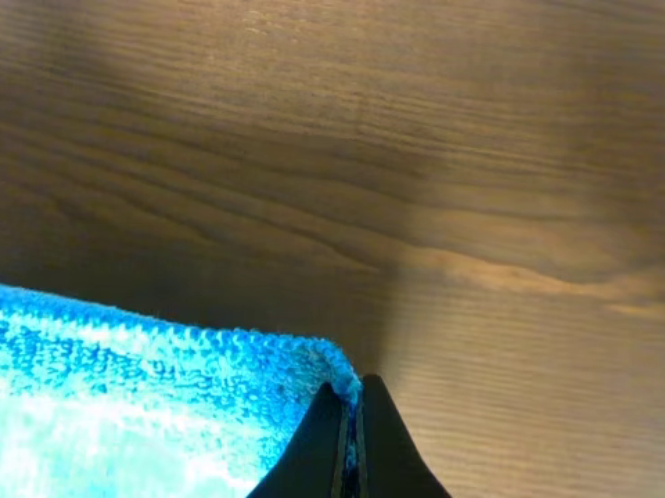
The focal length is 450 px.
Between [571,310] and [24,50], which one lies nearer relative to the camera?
[571,310]

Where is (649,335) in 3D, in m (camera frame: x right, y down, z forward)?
(0.193, 0.053, 0.264)

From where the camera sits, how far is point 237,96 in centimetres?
28.4

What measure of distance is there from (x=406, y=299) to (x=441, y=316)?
2.3 centimetres

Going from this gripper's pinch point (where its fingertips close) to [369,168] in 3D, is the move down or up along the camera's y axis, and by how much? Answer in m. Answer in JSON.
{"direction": "up", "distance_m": 0.085}

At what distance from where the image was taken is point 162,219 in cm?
28.0

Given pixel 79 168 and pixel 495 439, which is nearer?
pixel 495 439

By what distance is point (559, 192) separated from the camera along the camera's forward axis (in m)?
0.27

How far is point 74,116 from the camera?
0.29 metres

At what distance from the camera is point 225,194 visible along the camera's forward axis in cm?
28.0

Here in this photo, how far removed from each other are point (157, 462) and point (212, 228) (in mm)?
140

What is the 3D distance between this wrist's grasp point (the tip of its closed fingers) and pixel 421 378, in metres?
0.18

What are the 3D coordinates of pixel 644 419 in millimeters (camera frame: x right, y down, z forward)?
(188, 103, 261)

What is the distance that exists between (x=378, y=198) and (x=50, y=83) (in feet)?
0.72

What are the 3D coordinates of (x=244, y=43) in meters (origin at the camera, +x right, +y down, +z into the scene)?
(-0.056, -0.131, 0.286)

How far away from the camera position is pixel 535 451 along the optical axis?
262 millimetres

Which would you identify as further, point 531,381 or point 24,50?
point 24,50

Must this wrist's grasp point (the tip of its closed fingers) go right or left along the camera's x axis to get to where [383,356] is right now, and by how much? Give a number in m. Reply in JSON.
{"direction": "right", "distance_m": 0.027}

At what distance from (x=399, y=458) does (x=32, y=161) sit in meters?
0.31

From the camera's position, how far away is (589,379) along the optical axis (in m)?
0.26

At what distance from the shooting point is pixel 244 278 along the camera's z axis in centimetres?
27.6

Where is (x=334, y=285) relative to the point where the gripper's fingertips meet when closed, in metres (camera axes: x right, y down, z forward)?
(-0.002, -0.012, 0.179)

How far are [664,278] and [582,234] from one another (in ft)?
0.19

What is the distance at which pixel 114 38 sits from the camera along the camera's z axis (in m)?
0.29

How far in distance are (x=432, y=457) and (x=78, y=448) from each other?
208mm
